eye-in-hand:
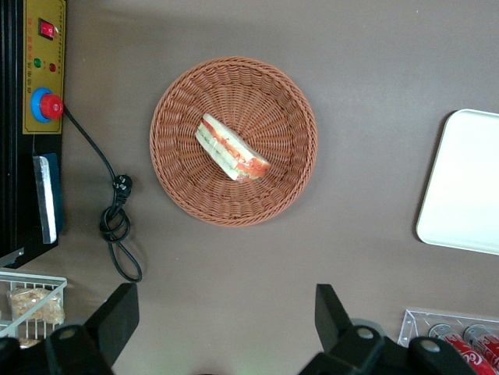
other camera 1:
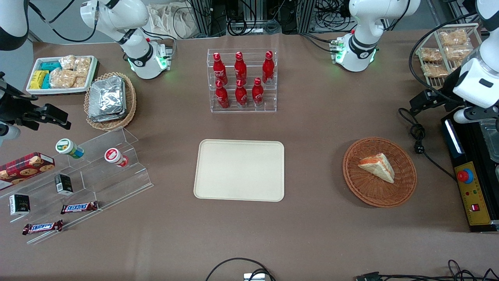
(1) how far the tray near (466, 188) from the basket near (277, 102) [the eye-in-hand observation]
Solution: About 40.7 cm, straight-line.
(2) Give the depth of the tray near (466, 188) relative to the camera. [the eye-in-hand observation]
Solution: The tray near (466, 188) sits about 58.9 cm away.
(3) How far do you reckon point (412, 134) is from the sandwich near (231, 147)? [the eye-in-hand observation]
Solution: Close to 35.3 cm.
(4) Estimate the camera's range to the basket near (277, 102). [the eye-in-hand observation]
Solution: It's 55.3 cm away.
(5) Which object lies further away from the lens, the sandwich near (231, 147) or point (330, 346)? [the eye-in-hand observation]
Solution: The sandwich near (231, 147) sits farther back.
